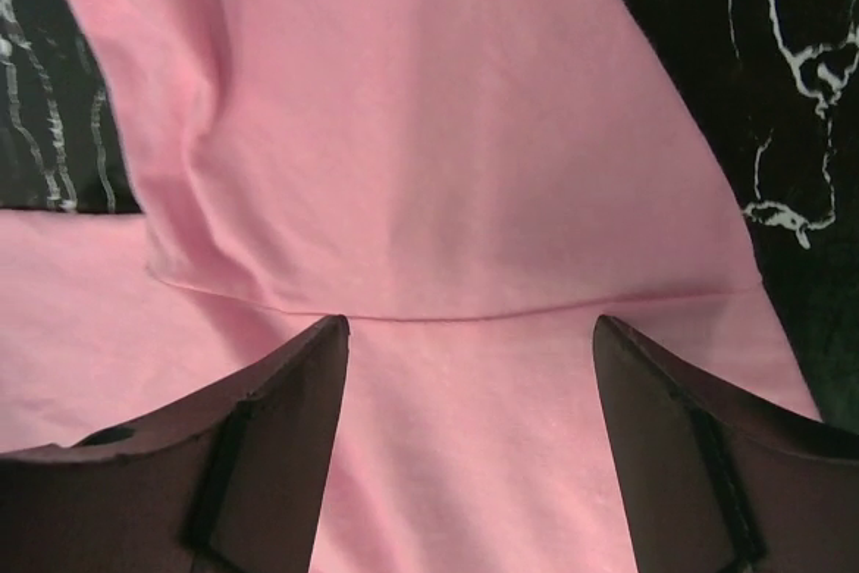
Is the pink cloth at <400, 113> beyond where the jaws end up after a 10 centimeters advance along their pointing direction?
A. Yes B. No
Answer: B
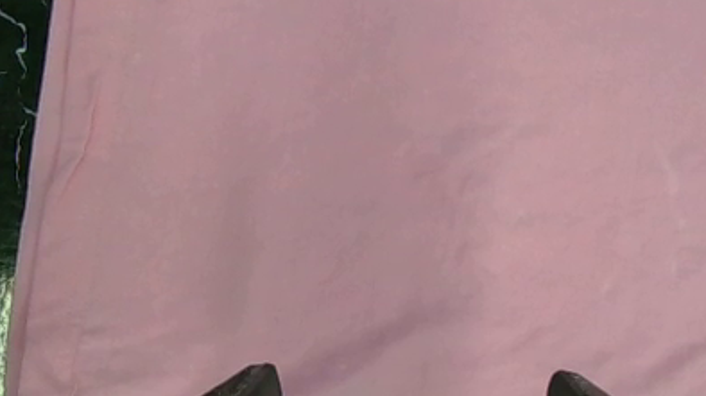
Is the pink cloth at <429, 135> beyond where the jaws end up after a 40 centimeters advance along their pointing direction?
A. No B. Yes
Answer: A
